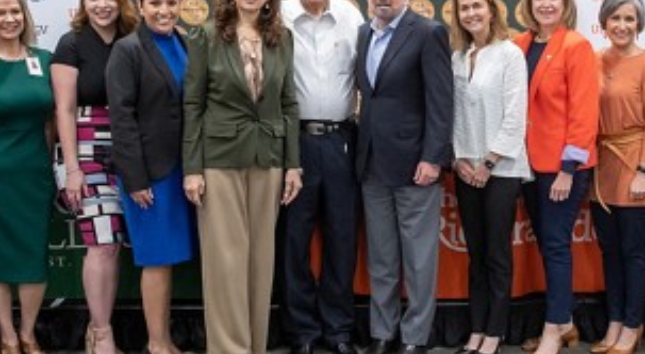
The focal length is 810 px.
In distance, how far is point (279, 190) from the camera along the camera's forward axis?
3.13 meters

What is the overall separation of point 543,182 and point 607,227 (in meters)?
0.36

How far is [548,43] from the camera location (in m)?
3.12

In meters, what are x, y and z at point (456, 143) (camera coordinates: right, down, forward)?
(0.54, -0.13, 3.18)

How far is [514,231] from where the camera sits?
3489 millimetres

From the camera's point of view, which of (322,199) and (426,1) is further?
(426,1)

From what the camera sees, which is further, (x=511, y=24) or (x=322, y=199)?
(x=511, y=24)

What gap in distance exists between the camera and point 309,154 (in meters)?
3.19

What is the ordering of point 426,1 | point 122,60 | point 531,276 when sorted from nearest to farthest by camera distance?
point 122,60 < point 531,276 < point 426,1

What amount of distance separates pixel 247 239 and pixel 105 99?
0.76 m

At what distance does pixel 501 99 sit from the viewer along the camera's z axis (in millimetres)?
3081

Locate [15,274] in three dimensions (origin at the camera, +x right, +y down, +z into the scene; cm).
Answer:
(-117, 37, 325)

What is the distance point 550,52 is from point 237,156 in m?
1.27

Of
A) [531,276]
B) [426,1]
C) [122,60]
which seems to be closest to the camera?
[122,60]

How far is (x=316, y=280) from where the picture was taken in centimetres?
346

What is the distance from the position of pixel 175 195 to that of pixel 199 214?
126mm

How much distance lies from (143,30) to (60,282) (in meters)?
1.27

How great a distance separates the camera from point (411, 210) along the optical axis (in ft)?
10.4

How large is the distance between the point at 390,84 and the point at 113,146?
3.42ft

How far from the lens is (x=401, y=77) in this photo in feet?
9.94

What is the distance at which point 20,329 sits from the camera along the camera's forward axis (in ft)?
11.4

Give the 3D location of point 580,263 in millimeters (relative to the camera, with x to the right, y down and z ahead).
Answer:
(1153, 384, 3570)

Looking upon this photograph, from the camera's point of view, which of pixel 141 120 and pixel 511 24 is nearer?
pixel 141 120
